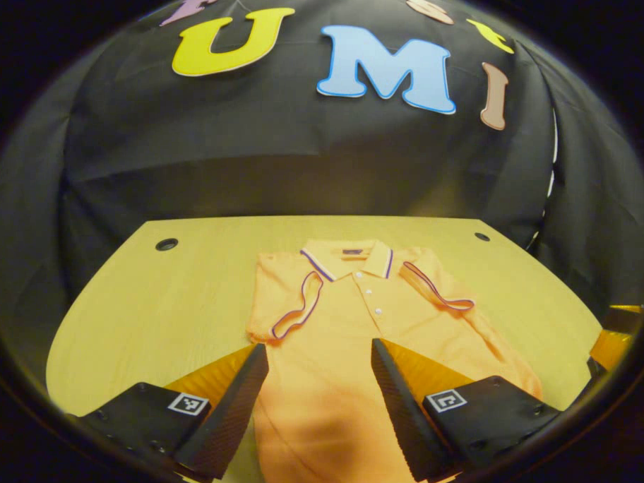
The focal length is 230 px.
Checking: how far is the point at (460, 181) from my camera right now?
[1] 23.8 inches [2] 8.4 inches [3] 14.1 inches
Answer: 1
how far away is the wooden table near (177, 299) from the camera in this shot
[1] 11.2 inches [2] 5.7 inches
Answer: 1
What's nearer the camera in this picture, the point at (267, 181) or the orange polo shirt near (332, 340)?
[1] the point at (267, 181) [2] the orange polo shirt near (332, 340)
Answer: 2
